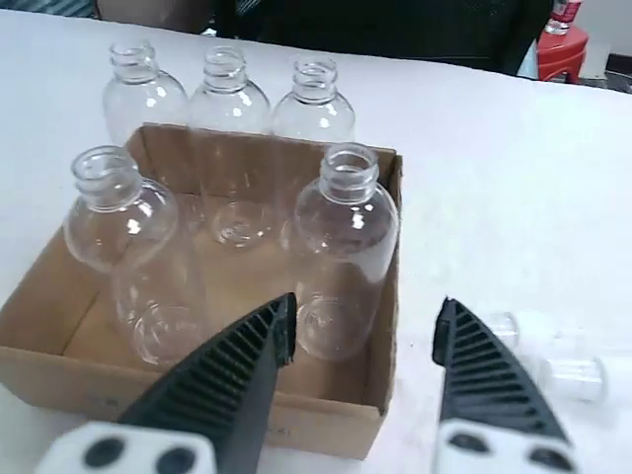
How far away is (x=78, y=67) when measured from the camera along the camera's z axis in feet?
1.320

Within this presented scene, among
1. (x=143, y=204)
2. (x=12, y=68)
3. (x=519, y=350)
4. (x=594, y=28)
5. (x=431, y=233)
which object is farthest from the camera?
(x=594, y=28)

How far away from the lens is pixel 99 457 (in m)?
0.068

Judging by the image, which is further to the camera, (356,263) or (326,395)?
(326,395)

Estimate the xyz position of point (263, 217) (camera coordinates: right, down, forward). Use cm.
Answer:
(-3.8, -1.2, 27.2)

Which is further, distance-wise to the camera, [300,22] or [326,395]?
[300,22]

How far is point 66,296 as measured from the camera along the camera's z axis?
0.703ft

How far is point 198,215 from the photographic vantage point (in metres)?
0.277

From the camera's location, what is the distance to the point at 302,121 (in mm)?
200

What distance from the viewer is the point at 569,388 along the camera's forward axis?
0.721ft

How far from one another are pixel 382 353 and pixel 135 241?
0.107 meters

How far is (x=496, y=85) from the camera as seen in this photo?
41.3 cm

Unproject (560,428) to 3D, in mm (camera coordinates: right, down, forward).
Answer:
(42, 34, 80)

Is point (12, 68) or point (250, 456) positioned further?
point (12, 68)

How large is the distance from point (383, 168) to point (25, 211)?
0.225m

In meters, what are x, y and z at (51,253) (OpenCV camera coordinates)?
(-0.123, 0.007, 0.202)

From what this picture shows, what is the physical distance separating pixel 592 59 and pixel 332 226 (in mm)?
2184

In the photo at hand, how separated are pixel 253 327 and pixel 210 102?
0.130 meters

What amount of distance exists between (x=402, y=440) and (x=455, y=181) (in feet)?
0.622

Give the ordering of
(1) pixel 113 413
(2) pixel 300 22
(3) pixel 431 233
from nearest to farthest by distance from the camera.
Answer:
(1) pixel 113 413 → (3) pixel 431 233 → (2) pixel 300 22

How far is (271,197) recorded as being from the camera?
256 millimetres

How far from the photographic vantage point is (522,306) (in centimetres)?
25.2

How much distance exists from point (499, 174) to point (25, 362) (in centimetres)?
30.5
